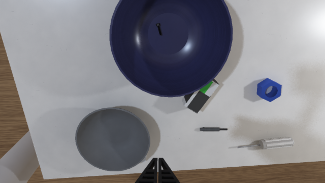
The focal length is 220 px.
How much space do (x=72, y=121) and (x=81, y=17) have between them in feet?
0.688

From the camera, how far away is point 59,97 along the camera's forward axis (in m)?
0.436

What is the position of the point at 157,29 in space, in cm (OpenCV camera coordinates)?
(-1.0, -11.1, 39.4)

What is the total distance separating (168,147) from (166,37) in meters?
0.240

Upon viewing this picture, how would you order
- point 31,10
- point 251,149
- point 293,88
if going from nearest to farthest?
1. point 31,10
2. point 293,88
3. point 251,149

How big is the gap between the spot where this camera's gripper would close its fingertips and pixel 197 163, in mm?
367

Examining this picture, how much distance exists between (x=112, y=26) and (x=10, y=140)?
1.328 m

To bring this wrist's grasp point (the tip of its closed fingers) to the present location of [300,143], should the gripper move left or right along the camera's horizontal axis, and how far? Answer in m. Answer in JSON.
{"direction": "right", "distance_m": 0.315}

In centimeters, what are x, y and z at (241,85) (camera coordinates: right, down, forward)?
(15.8, -1.2, 44.4)

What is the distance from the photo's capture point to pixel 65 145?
0.476 meters

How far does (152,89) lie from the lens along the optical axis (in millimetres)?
367

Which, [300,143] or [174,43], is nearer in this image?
[174,43]

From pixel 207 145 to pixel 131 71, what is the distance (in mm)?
250

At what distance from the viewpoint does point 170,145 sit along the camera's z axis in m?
0.487

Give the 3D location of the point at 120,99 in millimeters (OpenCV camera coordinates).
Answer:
(-84, 17, 443)

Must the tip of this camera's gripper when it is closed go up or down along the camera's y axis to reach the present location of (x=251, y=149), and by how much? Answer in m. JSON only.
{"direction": "down", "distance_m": 0.078}

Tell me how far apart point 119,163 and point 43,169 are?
18.2 cm

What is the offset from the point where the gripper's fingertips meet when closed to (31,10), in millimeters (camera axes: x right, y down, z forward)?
(-222, -191, 210)

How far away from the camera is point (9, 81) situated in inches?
45.98

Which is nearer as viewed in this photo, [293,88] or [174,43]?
[174,43]

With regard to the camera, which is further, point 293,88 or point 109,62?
point 293,88

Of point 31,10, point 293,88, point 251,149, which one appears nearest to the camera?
point 31,10

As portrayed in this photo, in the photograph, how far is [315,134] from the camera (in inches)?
19.39

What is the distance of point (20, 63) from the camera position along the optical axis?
16.13 inches

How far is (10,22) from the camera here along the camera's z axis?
1.260 feet

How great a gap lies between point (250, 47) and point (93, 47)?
29.3cm

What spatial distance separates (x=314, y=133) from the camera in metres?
0.491
